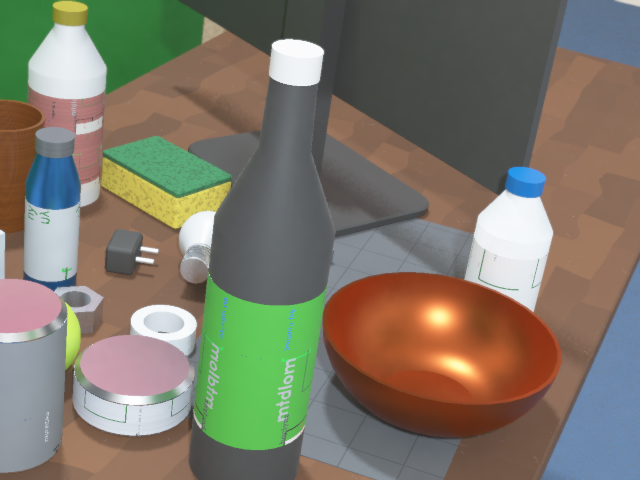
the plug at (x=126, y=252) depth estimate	104.8 cm
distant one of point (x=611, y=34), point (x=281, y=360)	point (x=611, y=34)
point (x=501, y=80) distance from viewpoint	101.7 cm
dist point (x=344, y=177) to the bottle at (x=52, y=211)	37.7 cm
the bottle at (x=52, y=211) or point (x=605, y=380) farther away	point (x=605, y=380)
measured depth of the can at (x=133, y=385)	86.0 cm
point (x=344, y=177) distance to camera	126.8 cm
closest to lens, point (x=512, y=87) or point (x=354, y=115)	point (x=512, y=87)
